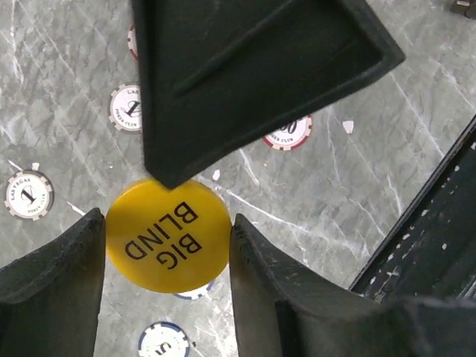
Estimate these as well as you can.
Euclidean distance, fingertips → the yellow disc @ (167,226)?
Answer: About 0.005 m.
